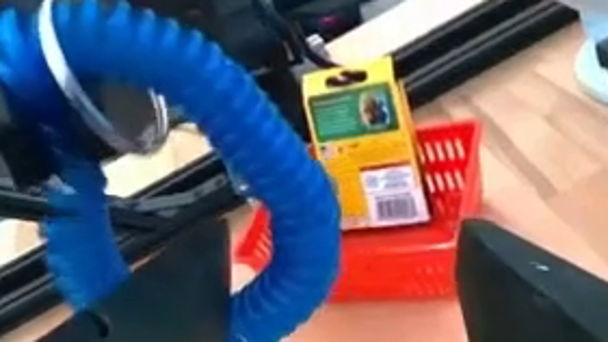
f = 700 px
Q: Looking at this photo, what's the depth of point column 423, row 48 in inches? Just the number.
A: 25.2
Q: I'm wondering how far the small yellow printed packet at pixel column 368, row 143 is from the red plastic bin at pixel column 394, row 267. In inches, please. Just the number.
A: 3.9
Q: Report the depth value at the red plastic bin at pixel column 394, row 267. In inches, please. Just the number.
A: 16.7
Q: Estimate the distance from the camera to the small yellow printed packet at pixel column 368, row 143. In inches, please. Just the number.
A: 19.1
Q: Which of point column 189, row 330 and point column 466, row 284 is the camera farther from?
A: point column 466, row 284
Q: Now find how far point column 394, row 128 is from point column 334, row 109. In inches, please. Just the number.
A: 1.7
